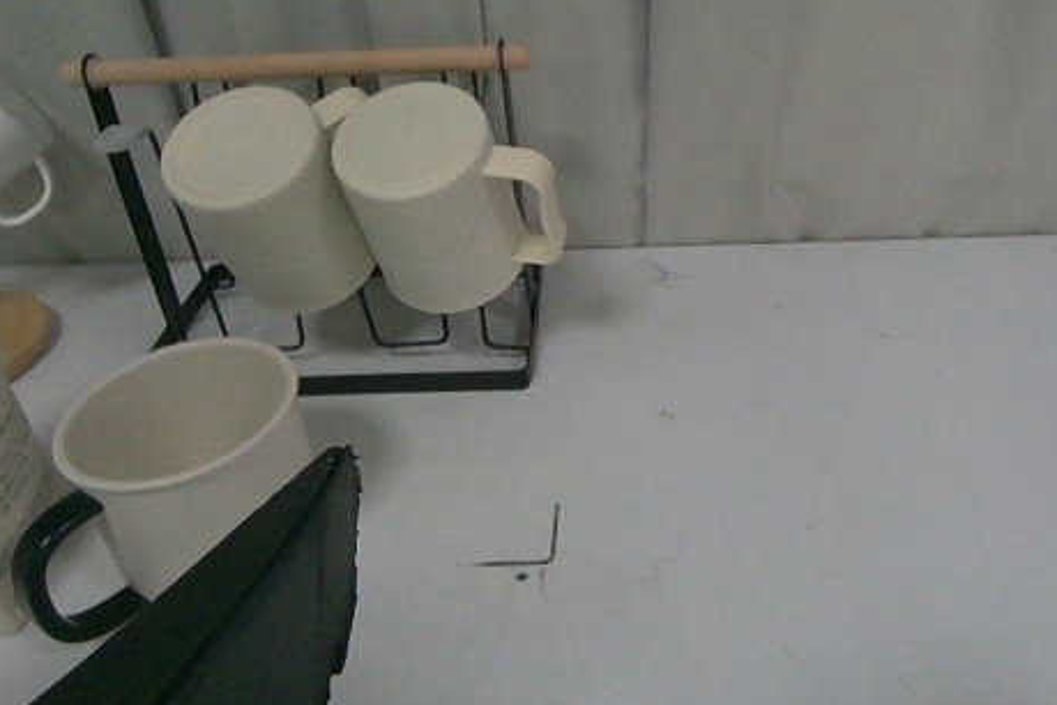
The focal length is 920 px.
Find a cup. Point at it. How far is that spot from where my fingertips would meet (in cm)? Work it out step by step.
Where the fingertips would meet: pixel (695, 452), depth: about 10.0 cm
Cup: pixel (424, 171), depth: about 42.2 cm
Forward = object depth - fingertip depth = 42.2 - 10.0 = 32.2 cm
Right of the fingertips: about -9.9 cm
Down from the fingertips: about -5.7 cm
Total distance = sqrt(forward^2 + right^2 + down^2) = sqrt(32.2^2 + (-9.9)^2 + (-5.7)^2) = 34.2 cm
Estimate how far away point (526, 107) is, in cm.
57.3
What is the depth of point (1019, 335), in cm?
55.3
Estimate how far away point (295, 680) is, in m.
0.083
